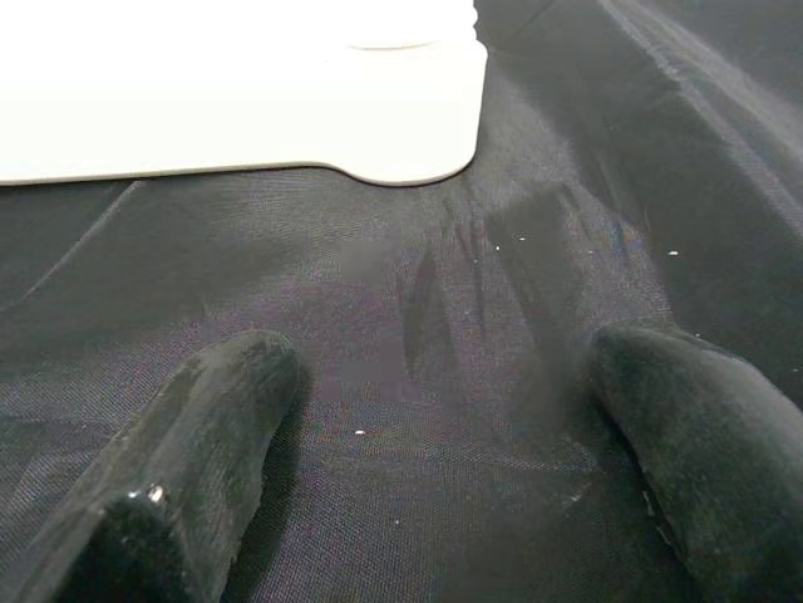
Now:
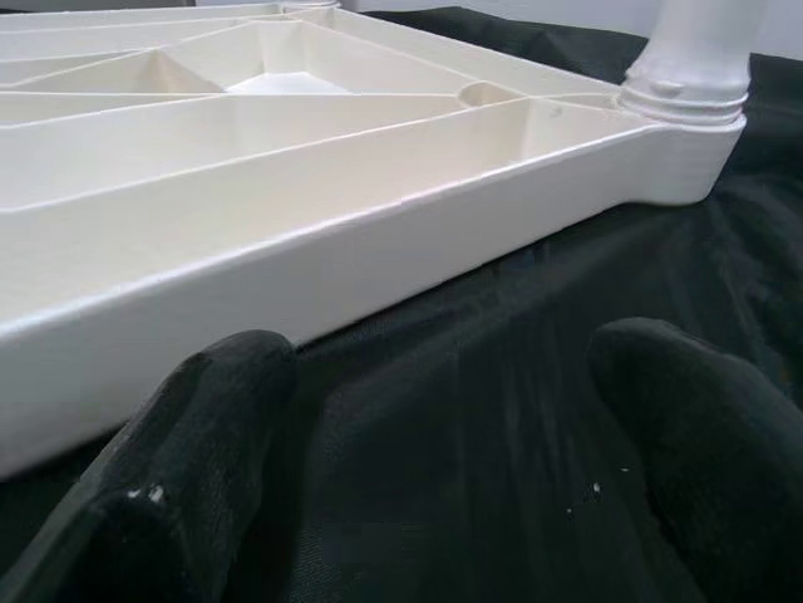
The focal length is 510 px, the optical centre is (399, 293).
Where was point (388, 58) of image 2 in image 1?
out of view
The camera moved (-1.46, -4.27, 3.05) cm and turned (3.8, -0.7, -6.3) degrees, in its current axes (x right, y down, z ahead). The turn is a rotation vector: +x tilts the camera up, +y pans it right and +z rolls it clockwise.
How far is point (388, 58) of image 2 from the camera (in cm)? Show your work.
Match in image 1: out of view, so can't triangulate
Depth ~ 28.9 cm
